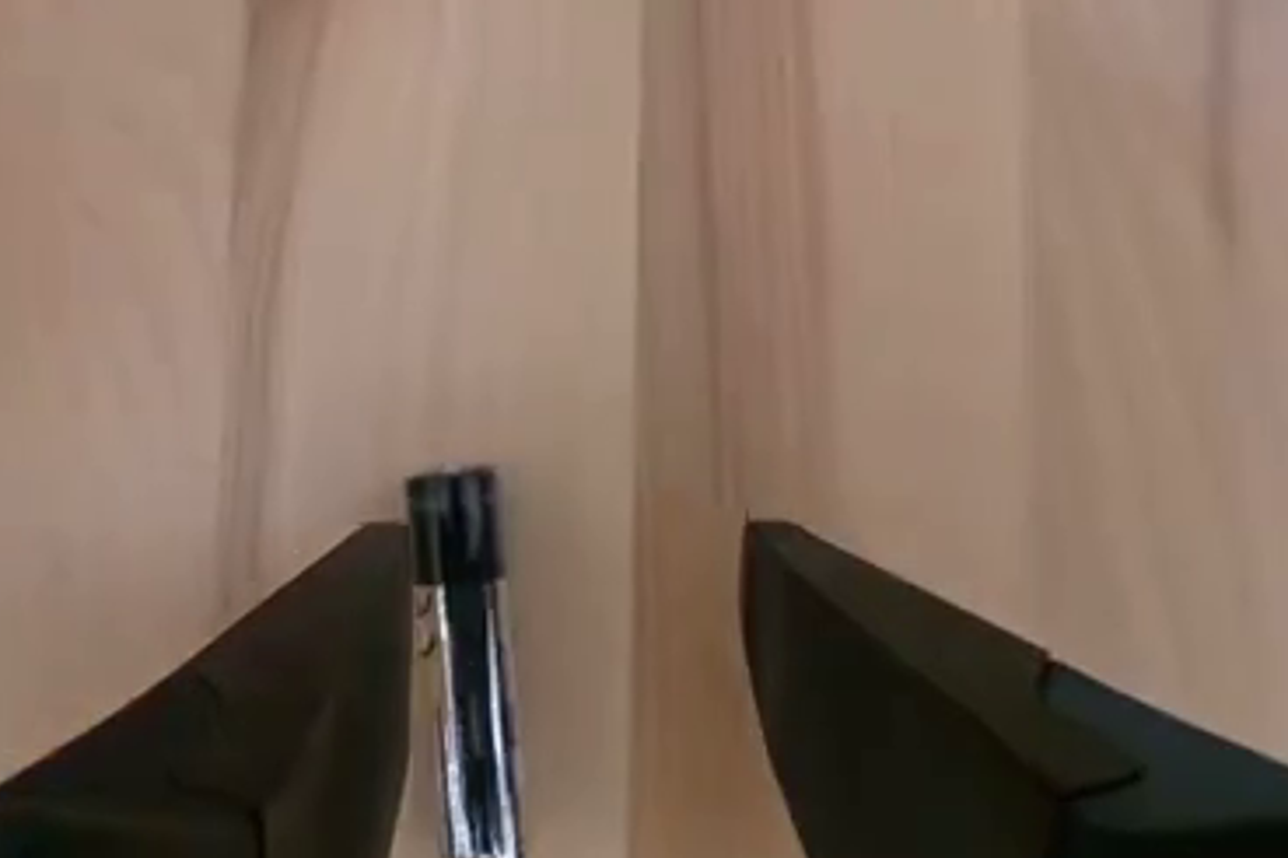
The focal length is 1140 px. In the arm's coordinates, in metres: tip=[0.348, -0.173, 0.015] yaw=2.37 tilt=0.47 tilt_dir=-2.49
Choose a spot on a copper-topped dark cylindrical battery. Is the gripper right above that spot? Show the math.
Copper-topped dark cylindrical battery: at (449, 495)
Going straight down, the gripper lands at: (553, 572)
Offset right in the image ≈ -0.013 m
Offset up in the image ≈ 0.009 m
Image right, in the arm's axes = (cos(yaw), sin(yaw)) = (cos(2.37), sin(2.37)) = (-0.717, 0.697)
Image up, in the arm's axes = (-sin(yaw), cos(yaw)) = (-0.697, -0.717)
Move = offset right × image right + offset up × image up = -0.013 × (-0.717, 0.697) + 0.009 × (-0.697, -0.717) = (0.003, -0.016) m
Target = tip + move = (0.348, -0.173) + (0.003, -0.016) = (0.351, -0.189) m
Length of the move = √(0.003² + (-0.016)²) = 0.016 m
Lined up (within 0.02 m)? 0.016 < 0.02, so yes
